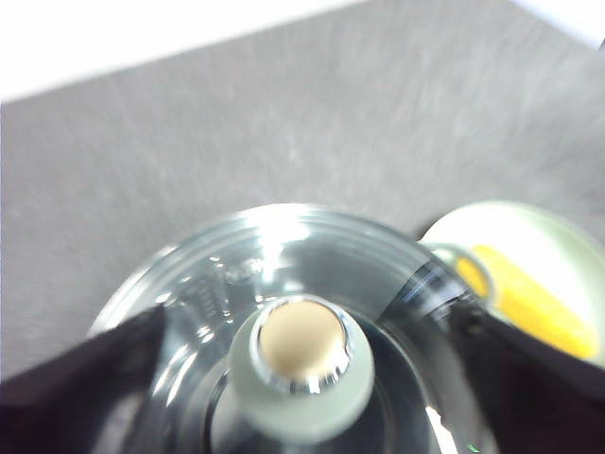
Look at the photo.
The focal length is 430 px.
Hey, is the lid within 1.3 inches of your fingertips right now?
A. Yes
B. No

B

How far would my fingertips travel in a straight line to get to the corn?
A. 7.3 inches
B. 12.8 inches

B

